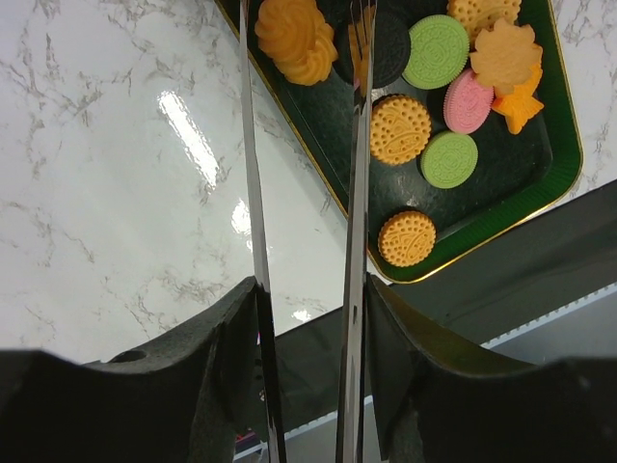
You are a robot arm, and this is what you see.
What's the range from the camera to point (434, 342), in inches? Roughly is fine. 3 in
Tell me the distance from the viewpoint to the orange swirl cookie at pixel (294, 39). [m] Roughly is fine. 0.22 m
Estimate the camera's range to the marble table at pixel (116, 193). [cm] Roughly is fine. 27 cm
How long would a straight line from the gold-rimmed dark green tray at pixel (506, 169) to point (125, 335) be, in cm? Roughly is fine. 35 cm
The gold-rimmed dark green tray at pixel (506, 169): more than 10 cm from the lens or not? Yes
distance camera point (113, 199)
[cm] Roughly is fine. 27 cm
